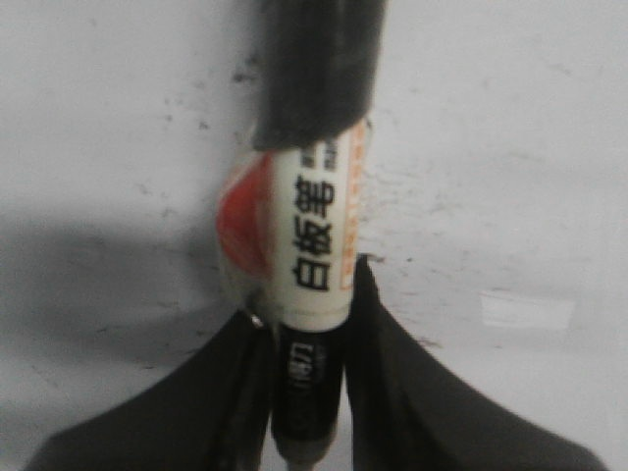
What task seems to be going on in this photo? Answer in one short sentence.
The gripper seems to be picking up or holding a whiteboard pen.
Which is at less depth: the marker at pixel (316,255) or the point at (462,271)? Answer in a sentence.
The closer one is the marker at pixel (316,255).
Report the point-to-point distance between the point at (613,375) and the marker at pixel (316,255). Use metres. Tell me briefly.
Close to 0.093 m.
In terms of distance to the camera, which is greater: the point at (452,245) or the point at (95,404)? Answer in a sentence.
The point at (95,404) is farther.
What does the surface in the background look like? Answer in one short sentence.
It is a smooth, whitish surface with dark specks and smudges, like a used whiteboard.
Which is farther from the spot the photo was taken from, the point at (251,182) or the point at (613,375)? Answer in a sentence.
The farther one is the point at (613,375).
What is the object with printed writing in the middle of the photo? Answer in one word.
Marker
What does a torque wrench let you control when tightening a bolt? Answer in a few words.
How much turning force is applied
